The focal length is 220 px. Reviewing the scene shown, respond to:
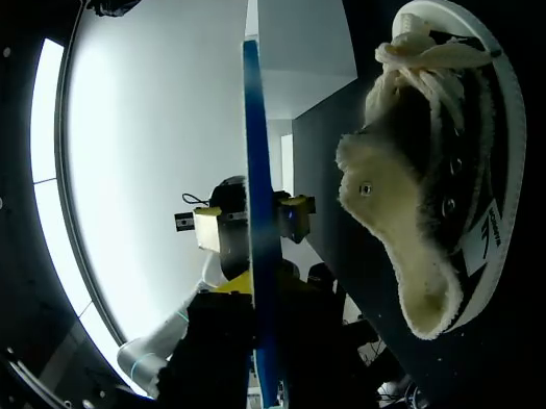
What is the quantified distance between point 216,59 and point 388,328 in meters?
1.615

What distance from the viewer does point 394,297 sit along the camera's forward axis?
0.735 ft

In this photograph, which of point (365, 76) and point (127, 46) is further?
point (127, 46)

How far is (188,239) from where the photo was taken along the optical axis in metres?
1.553

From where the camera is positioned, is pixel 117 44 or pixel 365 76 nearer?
pixel 365 76

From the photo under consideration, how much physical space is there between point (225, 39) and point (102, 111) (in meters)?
1.075

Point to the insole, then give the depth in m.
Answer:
[256,183], 0.084 m

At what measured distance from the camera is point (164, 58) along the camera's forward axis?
115.3cm

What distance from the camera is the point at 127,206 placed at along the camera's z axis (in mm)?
1408

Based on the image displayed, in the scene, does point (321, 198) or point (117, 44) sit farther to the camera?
point (117, 44)

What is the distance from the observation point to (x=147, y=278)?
1603 millimetres

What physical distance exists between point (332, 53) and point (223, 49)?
1.351 meters

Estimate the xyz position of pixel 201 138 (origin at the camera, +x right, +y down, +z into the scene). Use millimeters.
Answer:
(-479, -438, 1374)

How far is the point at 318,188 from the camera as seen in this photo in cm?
48.6

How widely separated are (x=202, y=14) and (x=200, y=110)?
783 millimetres

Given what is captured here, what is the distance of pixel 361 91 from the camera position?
0.855 ft

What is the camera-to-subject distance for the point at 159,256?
1.556 metres

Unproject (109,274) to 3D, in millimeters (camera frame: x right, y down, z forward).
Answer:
(-1508, 677, 1555)
